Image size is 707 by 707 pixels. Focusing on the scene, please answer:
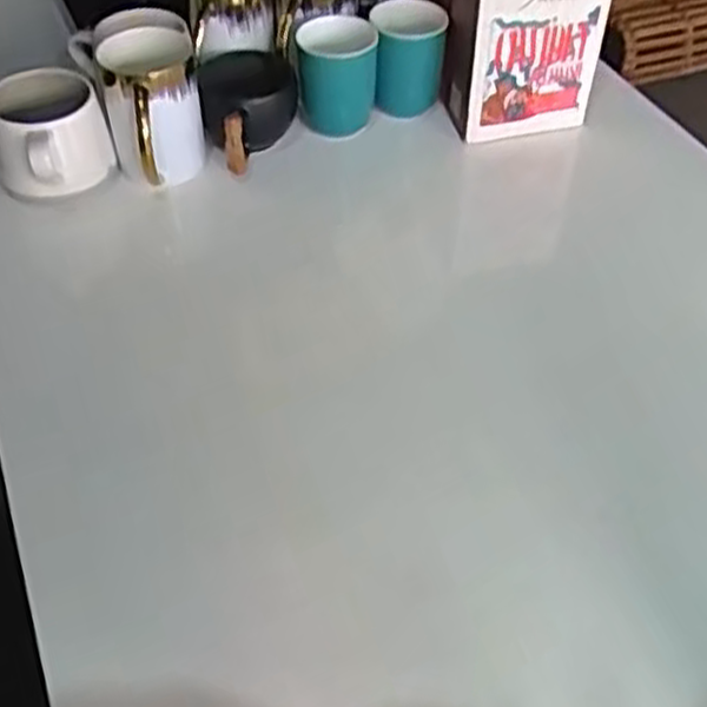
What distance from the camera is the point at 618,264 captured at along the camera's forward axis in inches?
25.74

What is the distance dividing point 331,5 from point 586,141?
0.813 feet

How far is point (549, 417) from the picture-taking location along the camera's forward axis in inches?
22.49

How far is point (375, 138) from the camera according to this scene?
76.7cm

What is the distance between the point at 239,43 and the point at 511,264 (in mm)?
311

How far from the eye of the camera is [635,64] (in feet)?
6.306

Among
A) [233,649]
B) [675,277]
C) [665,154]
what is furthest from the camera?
[665,154]

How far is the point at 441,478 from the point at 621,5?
5.484 ft

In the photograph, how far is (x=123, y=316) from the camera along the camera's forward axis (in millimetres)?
784

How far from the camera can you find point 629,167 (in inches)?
31.23

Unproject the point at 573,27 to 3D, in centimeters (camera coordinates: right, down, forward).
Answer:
(17.2, -25.4, 69.8)

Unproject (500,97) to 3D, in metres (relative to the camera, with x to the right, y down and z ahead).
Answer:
(0.119, -0.209, 0.728)

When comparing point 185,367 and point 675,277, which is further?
point 185,367

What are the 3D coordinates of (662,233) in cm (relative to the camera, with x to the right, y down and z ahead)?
(23.0, -8.9, 66.6)

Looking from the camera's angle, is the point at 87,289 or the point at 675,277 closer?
the point at 675,277

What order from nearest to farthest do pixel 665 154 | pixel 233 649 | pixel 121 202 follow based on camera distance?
pixel 233 649 < pixel 121 202 < pixel 665 154

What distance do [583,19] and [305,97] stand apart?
230 millimetres

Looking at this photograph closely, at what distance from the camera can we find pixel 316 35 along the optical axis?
734 millimetres

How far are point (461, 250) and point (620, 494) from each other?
0.331 meters

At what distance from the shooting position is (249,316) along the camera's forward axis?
2.672 ft

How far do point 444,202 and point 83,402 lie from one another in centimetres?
37.6

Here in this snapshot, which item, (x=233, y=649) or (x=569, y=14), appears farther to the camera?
(x=569, y=14)

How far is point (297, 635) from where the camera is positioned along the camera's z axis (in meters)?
0.469
